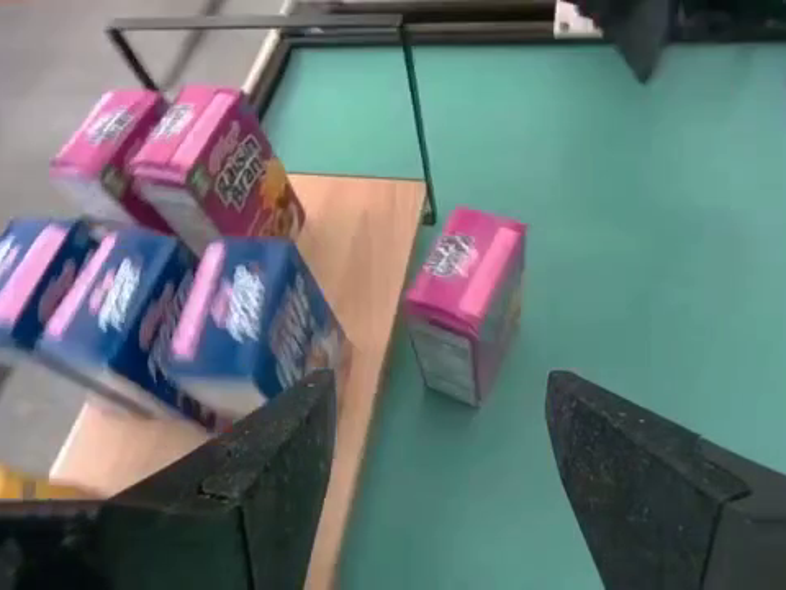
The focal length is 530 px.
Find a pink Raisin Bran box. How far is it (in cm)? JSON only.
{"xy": [464, 294], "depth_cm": 25.9}
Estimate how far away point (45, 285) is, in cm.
25.4
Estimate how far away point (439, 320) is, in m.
0.262
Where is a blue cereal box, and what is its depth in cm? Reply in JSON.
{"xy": [261, 335], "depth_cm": 21.7}
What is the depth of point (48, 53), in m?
2.328
